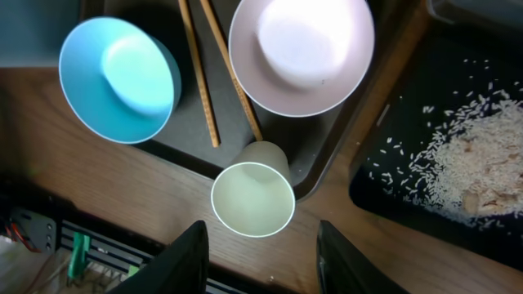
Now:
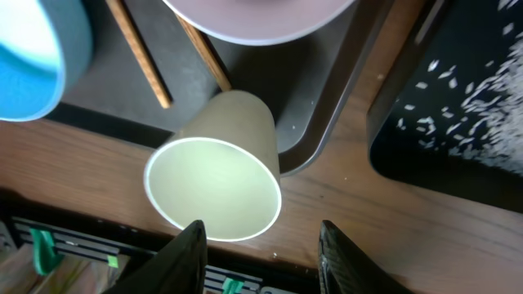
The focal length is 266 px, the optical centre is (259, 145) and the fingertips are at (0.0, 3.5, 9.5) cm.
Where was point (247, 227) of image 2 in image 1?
[267, 227]
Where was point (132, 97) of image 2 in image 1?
[192, 138]
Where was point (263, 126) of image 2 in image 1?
[283, 164]
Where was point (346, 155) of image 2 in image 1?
[333, 195]
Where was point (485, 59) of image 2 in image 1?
[419, 139]
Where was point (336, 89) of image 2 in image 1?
[330, 148]
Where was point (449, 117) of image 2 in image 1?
[401, 173]
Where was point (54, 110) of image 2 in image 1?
[145, 140]
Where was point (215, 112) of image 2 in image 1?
[257, 152]
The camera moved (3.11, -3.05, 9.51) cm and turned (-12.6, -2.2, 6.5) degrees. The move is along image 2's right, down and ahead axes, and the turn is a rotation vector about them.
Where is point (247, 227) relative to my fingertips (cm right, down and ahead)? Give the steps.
In image 1: (267, 227)
Lens distortion: small
Without the rotation = (267, 227) rotated by (12.6, 2.2, -6.5) degrees = (282, 164)
Shift in y = 164 − 227 = -63 px
Pixels from centre = 164 − 145 = 19 px
Depth = (focal length × move down − pixels from centre × move ahead) ÷ shift = (266 × (-3.05) − 19 × 9.51) ÷ (-63) = (-811.3 − 180.69) ÷ (-63) = -991.99 ÷ (-63) = 15.7 cm
Right of the camera = (x − centre x) × depth ÷ focal length = (247 − 259) × 15.7 ÷ 266 = -0.7 cm
Down from the camera = (y − centre y) × depth ÷ focal length = (227 − 145) × 15.7 ÷ 266 = 4.8 cm
From the fingertips = (right, down, depth) − fingertips = (-0.7, 4.8, 15.7) − (0.0, 3.5, 9.5) = (-0.7, 1.3, 6.2) cm
Between the fingers? no
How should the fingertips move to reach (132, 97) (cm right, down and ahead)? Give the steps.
In image 1: (192, 138)
Lens distortion: small
Without the rotation = (192, 138) rotated by (12.6, 2.2, -6.5) degrees = (197, 86)
Shift in x = 197 − 132 = 65 px
Pixels from centre = 197 − 259 = -62 px
Depth = (focal length × move right − pixels from centre × move ahead) ÷ shift = (266 × 3.11 − (-62) × 9.51) ÷ 65 = (827.26 − (-589.62)) ÷ 65 = 1416.88 ÷ 65 = 21.8 cm
Right of the camera = (x − centre x) × depth ÷ focal length = (132 − 259) × 21.8 ÷ 266 = -10.4 cm
Down from the camera = (y − centre y) × depth ÷ focal length = (97 − 145) × 21.8 ÷ 266 = -3.9 cm
From the fingertips = (right, down, depth) − fingertips = (-10.4, -3.9, 21.8) − (0.0, 3.5, 9.5) = (-10.4, -7.4, 12.3) cm
Between the fingers? no
